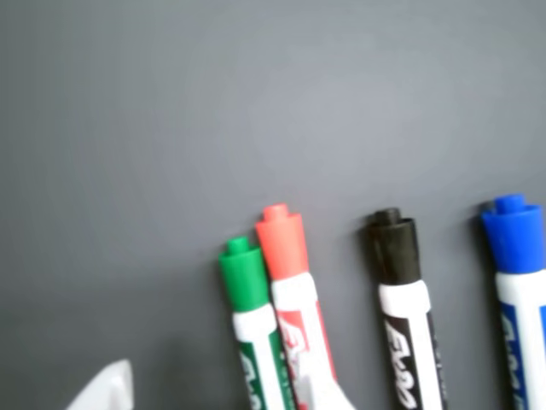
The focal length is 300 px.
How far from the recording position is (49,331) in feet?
0.508

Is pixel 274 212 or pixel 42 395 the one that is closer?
pixel 274 212

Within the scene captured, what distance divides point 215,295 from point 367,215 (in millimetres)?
83

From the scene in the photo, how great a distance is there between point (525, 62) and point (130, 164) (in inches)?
7.28

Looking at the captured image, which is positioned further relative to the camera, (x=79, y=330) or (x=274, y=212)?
(x=79, y=330)

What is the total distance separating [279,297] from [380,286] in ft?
0.148

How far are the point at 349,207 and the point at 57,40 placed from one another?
0.163 metres

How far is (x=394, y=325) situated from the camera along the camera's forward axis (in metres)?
0.124

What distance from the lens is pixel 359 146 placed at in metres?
0.135

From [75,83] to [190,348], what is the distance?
14.2 cm

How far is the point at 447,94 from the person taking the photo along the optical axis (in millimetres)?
130

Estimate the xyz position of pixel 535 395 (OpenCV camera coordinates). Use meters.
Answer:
(0.105, 0.074, 0.113)

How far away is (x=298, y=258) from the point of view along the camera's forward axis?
0.122m

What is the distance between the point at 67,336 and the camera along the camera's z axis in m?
0.154

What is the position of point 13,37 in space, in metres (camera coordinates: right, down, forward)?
(-0.130, -0.086, 0.144)

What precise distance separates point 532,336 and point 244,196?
0.427 ft

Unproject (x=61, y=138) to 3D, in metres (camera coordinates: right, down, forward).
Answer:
(-0.103, -0.035, 0.146)

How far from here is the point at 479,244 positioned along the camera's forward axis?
0.133 m

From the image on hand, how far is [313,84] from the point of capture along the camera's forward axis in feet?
0.442

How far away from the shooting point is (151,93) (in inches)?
5.56
